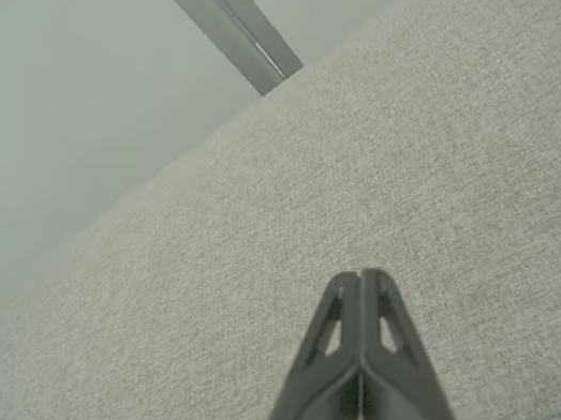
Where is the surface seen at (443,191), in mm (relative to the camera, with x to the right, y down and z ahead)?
(64, -7, 202)

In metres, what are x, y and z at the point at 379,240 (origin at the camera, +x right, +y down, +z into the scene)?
(0.040, 0.012, 0.208)

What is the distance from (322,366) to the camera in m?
0.078

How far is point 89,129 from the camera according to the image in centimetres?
77.6

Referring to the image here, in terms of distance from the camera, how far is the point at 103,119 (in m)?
0.767

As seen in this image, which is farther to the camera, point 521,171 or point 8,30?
point 8,30

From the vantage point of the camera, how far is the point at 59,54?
2.326ft

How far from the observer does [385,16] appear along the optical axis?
0.363m

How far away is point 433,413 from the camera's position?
67mm

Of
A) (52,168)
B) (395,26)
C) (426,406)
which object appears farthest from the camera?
(52,168)

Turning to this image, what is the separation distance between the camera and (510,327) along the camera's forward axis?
0.493ft

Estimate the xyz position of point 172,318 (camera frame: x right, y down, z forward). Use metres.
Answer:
(-0.053, 0.055, 0.271)

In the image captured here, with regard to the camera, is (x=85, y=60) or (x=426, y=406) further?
(x=85, y=60)

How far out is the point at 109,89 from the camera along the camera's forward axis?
738mm

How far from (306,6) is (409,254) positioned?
556mm

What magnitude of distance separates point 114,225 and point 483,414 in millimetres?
348

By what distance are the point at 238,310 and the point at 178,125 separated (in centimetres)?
57.1

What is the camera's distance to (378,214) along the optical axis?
0.217 meters

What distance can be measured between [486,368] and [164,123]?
0.681 meters

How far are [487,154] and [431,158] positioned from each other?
2.6cm

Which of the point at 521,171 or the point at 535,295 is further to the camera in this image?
the point at 521,171

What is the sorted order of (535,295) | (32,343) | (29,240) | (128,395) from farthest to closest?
(29,240) → (32,343) → (128,395) → (535,295)

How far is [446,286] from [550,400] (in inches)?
2.03
